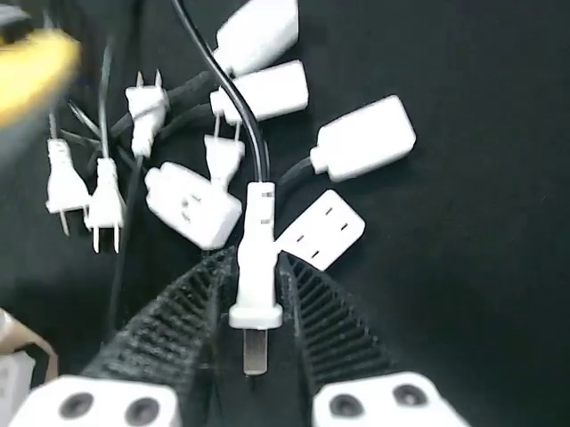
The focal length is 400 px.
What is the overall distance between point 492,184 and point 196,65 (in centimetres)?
19.4

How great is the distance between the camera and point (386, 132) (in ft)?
0.74

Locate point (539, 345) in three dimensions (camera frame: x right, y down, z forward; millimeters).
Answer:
(138, 73, 216)

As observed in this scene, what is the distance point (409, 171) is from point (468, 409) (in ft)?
0.43

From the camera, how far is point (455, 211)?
9.13 inches

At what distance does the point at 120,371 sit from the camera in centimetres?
8.3

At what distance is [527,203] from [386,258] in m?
0.09

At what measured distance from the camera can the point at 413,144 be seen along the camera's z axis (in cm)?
24.1

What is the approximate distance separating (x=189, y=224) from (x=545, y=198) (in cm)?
20.0

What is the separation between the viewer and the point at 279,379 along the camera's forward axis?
0.22 metres

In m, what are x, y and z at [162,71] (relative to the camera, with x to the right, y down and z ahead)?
(-0.076, -0.088, 0.262)

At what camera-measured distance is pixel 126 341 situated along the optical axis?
0.302 feet

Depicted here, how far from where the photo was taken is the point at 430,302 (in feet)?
0.73

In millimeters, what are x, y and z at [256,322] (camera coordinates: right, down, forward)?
(-7, 35, 122)

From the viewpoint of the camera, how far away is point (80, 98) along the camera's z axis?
0.865 ft

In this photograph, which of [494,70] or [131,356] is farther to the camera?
[494,70]

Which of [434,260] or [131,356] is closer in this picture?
[131,356]

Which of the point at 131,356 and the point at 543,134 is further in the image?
the point at 543,134

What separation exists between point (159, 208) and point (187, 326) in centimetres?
13.9

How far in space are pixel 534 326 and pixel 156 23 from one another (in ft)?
0.95

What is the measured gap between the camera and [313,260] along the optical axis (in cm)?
21.8
